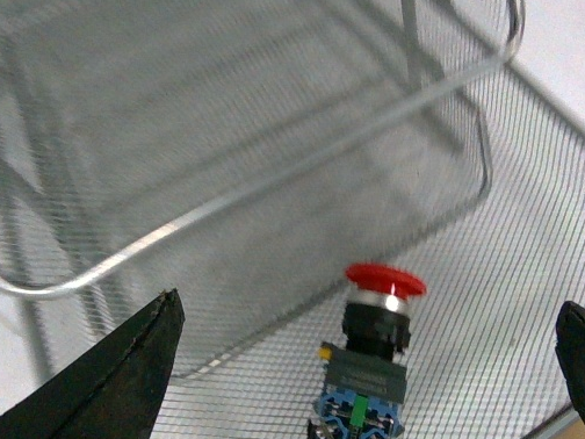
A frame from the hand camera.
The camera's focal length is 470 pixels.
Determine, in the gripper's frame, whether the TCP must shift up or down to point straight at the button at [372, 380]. Down
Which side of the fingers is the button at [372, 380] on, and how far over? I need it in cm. Right: 1.5 cm
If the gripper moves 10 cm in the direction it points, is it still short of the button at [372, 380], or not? No
